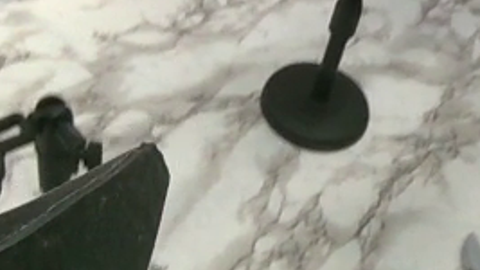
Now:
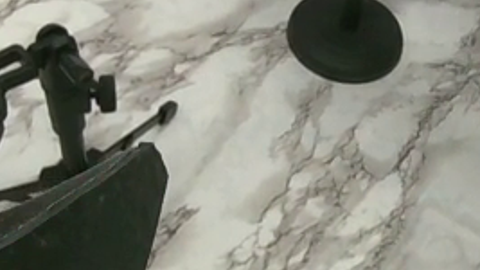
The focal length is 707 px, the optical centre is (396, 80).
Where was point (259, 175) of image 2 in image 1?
[226, 237]
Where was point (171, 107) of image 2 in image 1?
hidden
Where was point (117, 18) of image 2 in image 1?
[100, 79]
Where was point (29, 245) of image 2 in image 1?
on the gripper
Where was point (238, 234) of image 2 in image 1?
out of view
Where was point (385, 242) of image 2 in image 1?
out of view
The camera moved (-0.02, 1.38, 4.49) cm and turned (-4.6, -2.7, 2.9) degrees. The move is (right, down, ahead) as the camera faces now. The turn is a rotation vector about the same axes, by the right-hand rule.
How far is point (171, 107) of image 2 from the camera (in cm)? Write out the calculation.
In image 1: hidden, so can't triangulate
Depth by eye ≈ 55.9 cm
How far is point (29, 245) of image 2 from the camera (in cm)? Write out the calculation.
In image 1: it moves with the camera, so can't triangulate
Depth by eye ≈ 9.4 cm
